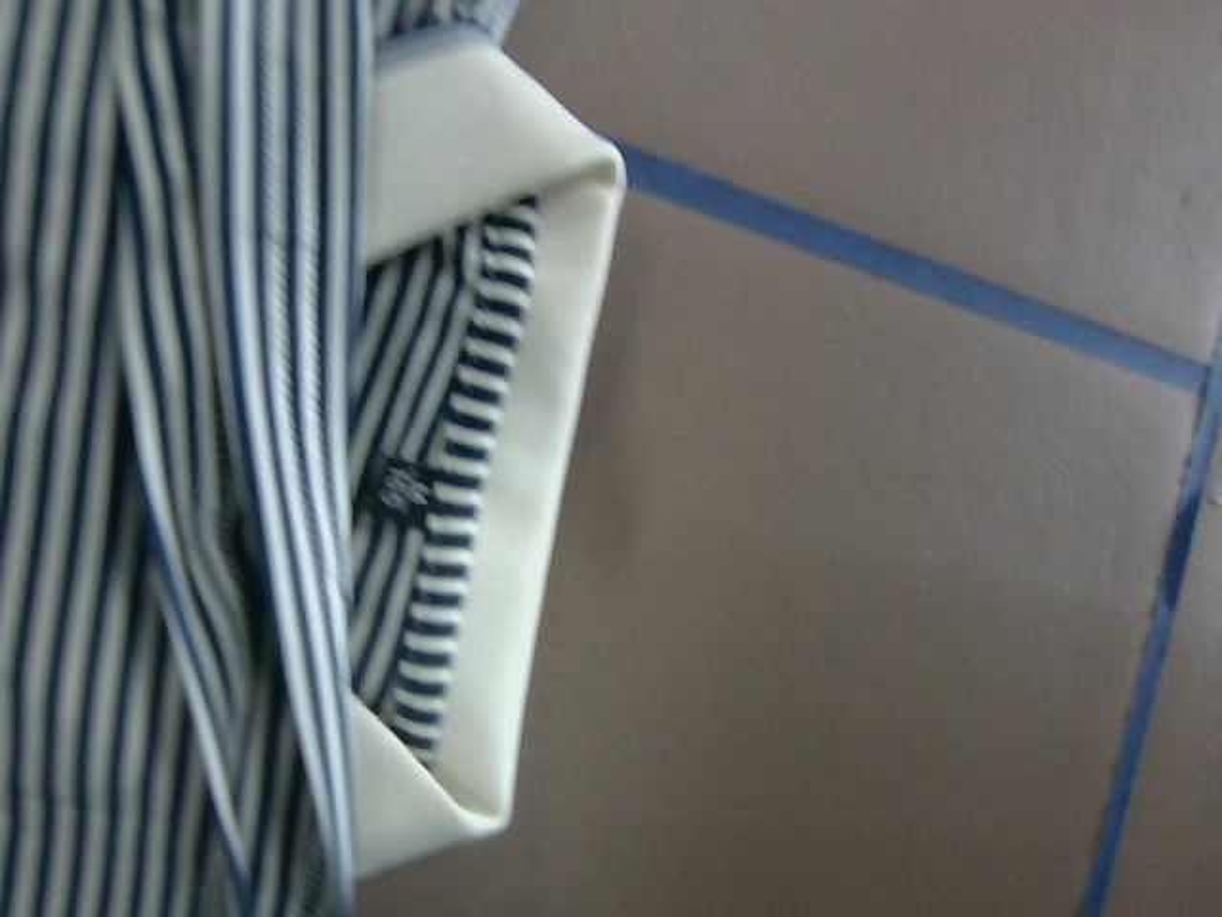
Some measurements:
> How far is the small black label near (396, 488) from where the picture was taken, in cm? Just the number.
19.7
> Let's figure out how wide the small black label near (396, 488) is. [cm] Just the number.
1.5
